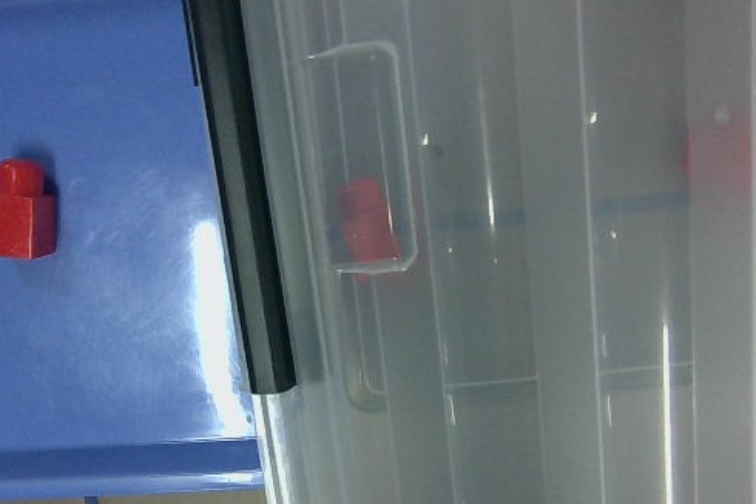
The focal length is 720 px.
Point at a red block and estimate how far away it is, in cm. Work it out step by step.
Pixel: (19, 211)
Endpoints: (20, 161), (20, 258)
Apparent span = 258 - 161 = 97 px
Physical span: about 5.8 cm
Depth = focal length * physical span / apparent span = 720 * 5.8 / 97 = 43.1 cm
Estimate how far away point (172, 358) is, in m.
0.470
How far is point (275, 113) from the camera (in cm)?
27.1
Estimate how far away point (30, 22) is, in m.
0.425
